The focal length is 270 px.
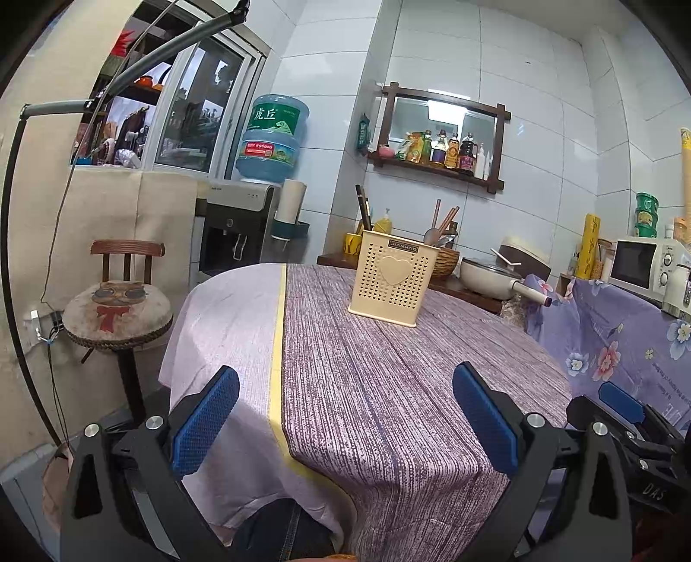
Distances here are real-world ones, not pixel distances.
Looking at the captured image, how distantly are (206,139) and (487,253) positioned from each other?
5.080 ft

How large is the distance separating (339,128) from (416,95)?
624 millimetres

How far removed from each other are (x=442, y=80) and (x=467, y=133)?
43.9cm

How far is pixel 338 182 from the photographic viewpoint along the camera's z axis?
111.5cm

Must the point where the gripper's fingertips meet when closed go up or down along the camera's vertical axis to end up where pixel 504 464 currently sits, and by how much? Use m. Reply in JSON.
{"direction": "down", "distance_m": 0.019}

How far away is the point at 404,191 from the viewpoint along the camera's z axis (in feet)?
4.56

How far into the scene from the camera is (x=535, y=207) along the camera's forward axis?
1173 millimetres

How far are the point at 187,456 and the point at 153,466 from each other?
1.6 centimetres

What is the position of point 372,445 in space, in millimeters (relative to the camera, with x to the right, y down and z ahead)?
(21, 126, 188)

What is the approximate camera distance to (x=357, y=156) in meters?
1.22

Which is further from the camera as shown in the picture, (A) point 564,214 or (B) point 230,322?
(A) point 564,214

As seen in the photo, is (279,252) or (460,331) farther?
(279,252)

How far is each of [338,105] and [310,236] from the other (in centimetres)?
64.8

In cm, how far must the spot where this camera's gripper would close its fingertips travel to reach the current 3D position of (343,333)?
26.5

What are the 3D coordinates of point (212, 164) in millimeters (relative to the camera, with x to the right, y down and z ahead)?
(-607, -565, 990)

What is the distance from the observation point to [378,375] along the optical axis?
0.30 meters

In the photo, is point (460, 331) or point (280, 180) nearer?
point (460, 331)

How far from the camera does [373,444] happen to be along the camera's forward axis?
0.620 ft

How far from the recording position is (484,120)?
3.792 feet

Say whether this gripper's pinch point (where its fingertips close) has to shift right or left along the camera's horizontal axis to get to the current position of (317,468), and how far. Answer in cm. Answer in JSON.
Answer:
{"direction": "left", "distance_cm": 2.4}

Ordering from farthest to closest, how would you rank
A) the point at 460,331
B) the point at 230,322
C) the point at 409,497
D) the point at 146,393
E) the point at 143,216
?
the point at 146,393 > the point at 143,216 > the point at 460,331 > the point at 230,322 > the point at 409,497

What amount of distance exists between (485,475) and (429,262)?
35.4 centimetres

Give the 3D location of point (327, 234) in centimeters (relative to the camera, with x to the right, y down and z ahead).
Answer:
(-8.5, -24.6, 116.4)

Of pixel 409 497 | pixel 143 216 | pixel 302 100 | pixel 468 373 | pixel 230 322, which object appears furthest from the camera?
pixel 302 100

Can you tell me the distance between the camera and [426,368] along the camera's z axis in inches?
13.19

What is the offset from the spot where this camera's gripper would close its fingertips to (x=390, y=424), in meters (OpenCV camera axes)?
(0.040, 0.088, 0.087)

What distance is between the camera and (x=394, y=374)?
0.31m
